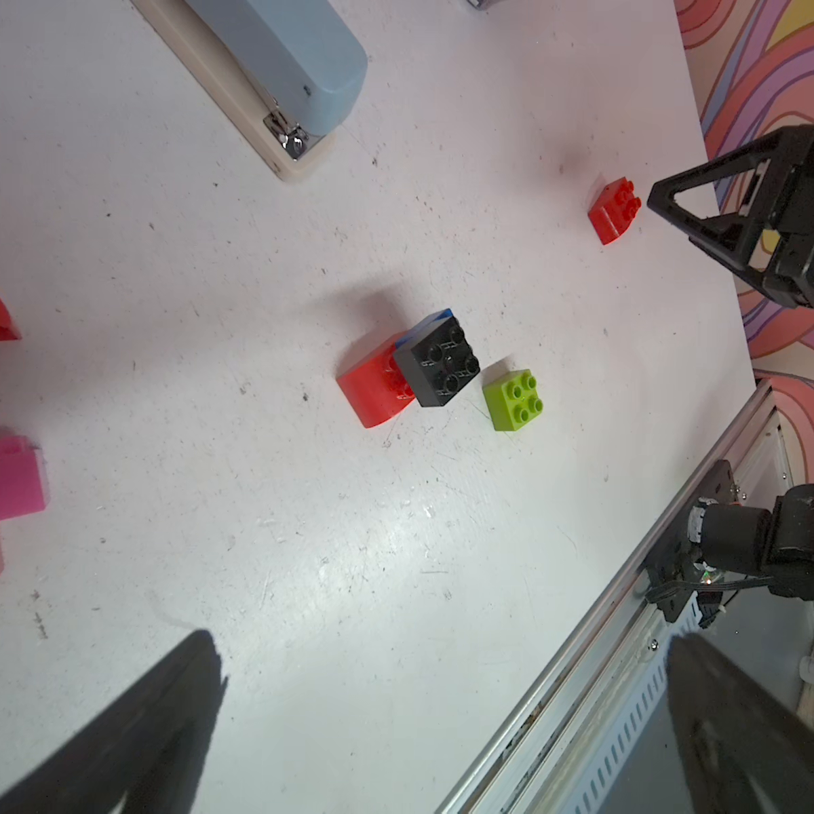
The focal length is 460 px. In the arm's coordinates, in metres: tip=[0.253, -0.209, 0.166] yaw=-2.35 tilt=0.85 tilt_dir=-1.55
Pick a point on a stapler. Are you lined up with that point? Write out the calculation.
Stapler: at (275, 57)
Going straight down, the gripper lands at: (237, 545)
Gap right in the image ≈ -0.007 m, ignoring height (the point only appears right of the landing spot because of the viewpoint)
Gap up in the image ≈ 0.189 m
Image right, in the arm's axes = (cos(yaw), sin(yaw)) = (cos(-2.35), sin(-2.35)) = (-0.703, -0.711)
Image up, in the arm's axes = (-sin(yaw), cos(yaw)) = (0.711, -0.703)
Move = gap right × image right + gap up × image up = -0.007 × (-0.703, -0.711) + 0.189 × (0.711, -0.703) = (0.139, -0.128) m
New position = tip + move = (0.253, -0.209) + (0.139, -0.128) = (0.392, -0.337) m
Length of the move = √(0.139² + (-0.128)²) = 0.189 m
Lined up (within 0.02 m)? 0.189 ≥ 0.02, so no
